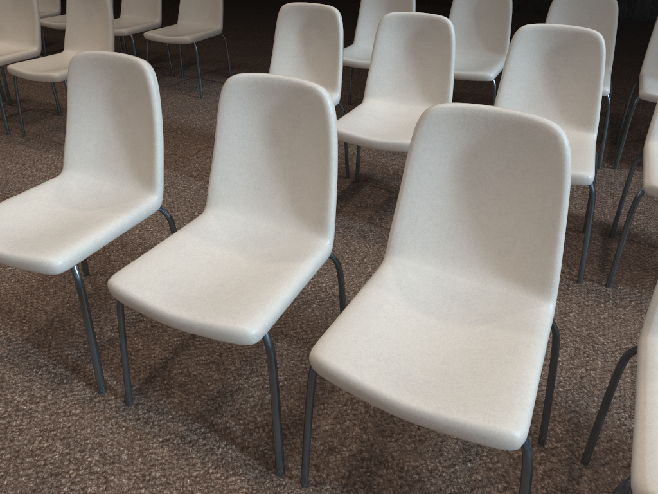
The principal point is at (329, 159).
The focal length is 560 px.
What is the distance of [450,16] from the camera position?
3.70 m

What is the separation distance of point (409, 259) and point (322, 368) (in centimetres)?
42

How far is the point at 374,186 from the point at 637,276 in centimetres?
126

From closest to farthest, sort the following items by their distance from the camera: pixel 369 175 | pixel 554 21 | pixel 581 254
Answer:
1. pixel 581 254
2. pixel 369 175
3. pixel 554 21

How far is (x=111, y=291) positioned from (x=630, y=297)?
1.83m

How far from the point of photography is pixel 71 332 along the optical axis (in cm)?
192

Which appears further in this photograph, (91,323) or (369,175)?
(369,175)

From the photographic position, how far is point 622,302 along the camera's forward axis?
209cm

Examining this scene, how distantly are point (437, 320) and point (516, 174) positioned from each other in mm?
394

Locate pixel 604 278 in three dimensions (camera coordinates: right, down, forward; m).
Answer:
(1.09, 0.47, 2.23)

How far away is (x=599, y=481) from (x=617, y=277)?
988 millimetres

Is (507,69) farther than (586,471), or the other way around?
(507,69)

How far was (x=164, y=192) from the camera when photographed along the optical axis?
2881 mm

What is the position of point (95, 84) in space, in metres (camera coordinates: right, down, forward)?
(-0.78, -0.25, 1.89)

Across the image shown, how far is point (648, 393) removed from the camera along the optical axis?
1085mm

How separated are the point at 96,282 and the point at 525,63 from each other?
1980mm

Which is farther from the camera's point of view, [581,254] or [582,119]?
[582,119]

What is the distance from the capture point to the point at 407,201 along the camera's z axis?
4.79 ft

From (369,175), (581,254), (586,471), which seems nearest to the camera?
(586,471)

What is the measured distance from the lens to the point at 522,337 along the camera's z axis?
123 centimetres

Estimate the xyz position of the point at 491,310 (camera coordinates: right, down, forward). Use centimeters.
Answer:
(39, 36, 133)

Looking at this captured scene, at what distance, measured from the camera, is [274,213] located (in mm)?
1674

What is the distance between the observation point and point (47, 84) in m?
4.65
